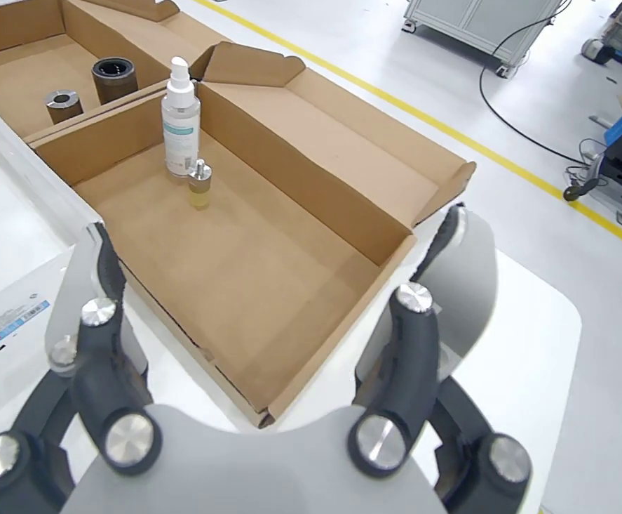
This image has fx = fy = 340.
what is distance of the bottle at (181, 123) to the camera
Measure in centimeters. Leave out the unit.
32.2
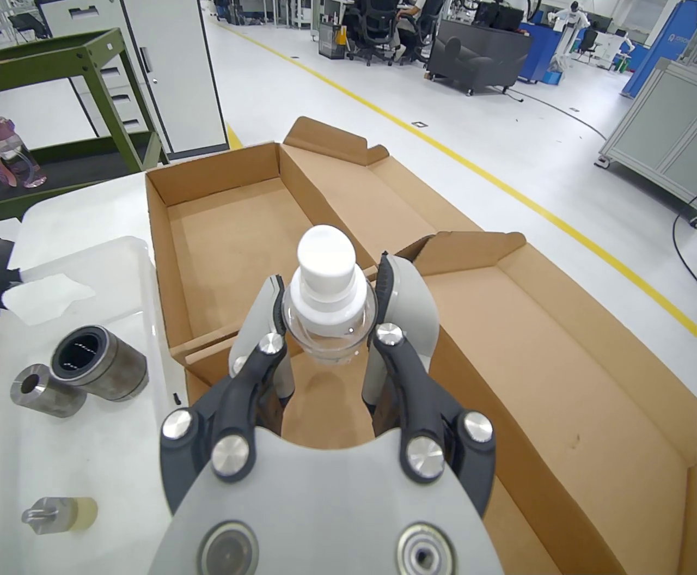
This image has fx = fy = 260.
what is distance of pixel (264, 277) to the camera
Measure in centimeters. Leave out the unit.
34.8
